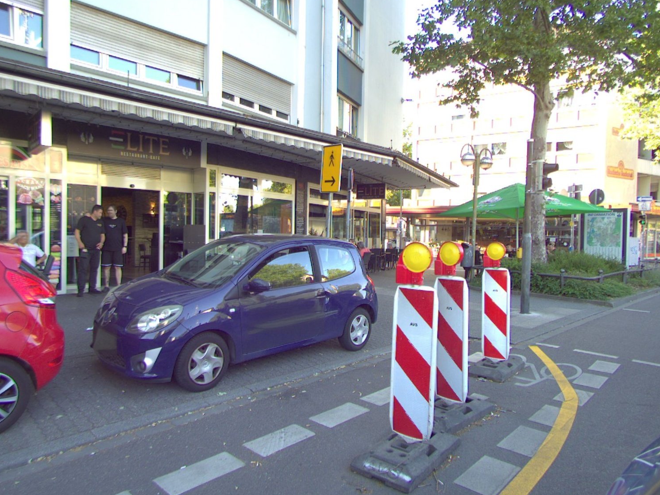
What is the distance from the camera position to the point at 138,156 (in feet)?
30.6

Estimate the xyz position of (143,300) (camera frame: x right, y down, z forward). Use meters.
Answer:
(-1.83, 0.50, 4.20)

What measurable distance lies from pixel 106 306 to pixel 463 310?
691cm

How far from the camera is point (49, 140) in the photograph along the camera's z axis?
8.08 metres

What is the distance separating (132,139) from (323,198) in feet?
24.1

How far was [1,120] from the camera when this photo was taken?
749cm

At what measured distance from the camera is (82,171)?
9.18 meters

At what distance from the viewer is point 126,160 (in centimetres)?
986

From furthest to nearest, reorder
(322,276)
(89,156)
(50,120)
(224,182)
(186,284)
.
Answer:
1. (224,182)
2. (89,156)
3. (50,120)
4. (322,276)
5. (186,284)

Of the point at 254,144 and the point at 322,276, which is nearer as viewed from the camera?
the point at 322,276

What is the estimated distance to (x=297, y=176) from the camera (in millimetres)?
13685

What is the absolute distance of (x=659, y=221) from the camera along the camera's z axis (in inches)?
1360

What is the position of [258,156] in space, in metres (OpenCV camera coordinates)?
(-2.01, -2.45, 12.07)

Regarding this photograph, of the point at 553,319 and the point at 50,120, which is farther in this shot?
the point at 553,319

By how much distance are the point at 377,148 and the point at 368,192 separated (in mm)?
5734

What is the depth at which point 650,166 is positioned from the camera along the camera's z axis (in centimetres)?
3355

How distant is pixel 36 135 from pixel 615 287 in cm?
1271

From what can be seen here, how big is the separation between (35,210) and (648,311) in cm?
1304

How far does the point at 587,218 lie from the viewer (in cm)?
1654

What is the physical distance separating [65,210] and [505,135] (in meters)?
31.0

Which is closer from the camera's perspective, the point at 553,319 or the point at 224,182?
the point at 553,319

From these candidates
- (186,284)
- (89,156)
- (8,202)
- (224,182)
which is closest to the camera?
(186,284)

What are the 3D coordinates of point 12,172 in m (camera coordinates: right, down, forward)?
(-5.90, -1.34, 7.69)
